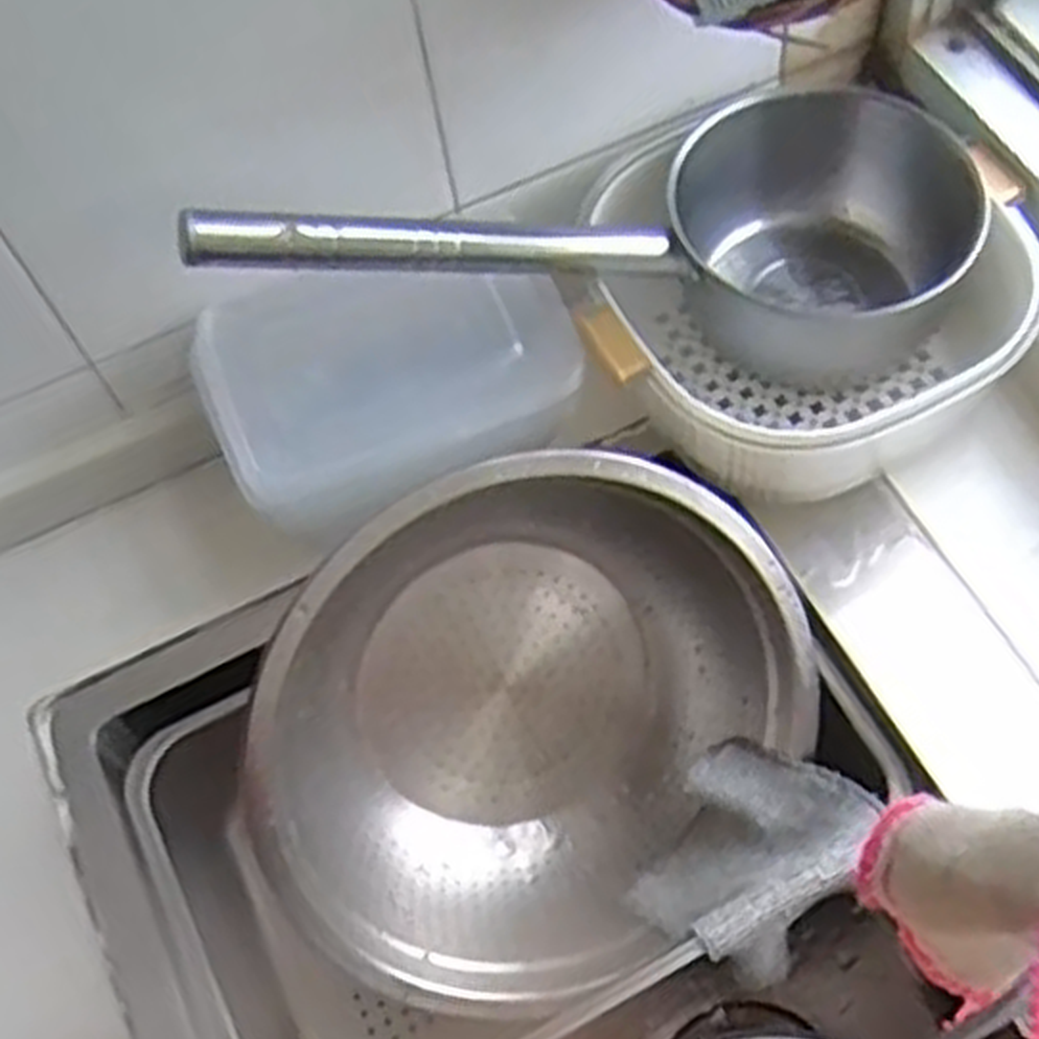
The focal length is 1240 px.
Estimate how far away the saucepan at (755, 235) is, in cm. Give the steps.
Edge pixels: (180, 235), (986, 235)
Actual span ≈ 39.3 cm
Apparent span = 986 − 180 = 806 px
Distance = focal length × actual span / apparent span = 1240 × 39.3 / 806 = 60.5 cm
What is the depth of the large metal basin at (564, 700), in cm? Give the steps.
Edge pixels: (245, 733), (819, 733)
Actual span ≈ 28.9 cm
Apparent span = 819 − 245 = 574 px
Distance = focal length × actual span / apparent span = 1240 × 28.9 / 574 = 62.4 cm
